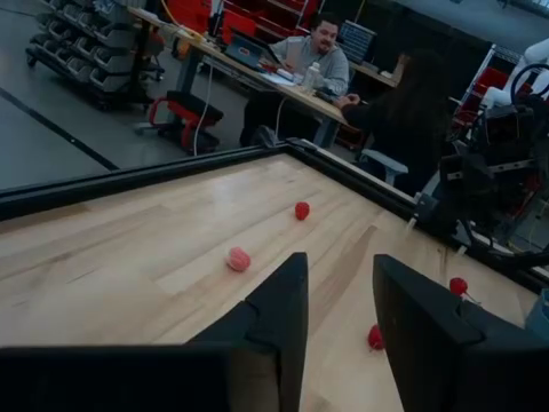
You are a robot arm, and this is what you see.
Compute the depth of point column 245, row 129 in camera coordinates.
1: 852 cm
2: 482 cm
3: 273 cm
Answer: 3
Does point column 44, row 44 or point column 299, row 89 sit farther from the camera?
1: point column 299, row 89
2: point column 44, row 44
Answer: 2
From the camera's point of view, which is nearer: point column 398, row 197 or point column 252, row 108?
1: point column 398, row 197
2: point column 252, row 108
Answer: 1
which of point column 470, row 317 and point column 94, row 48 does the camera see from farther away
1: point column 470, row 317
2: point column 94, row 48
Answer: 2
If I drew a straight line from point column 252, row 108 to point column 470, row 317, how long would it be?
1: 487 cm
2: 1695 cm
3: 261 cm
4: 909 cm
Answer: 3
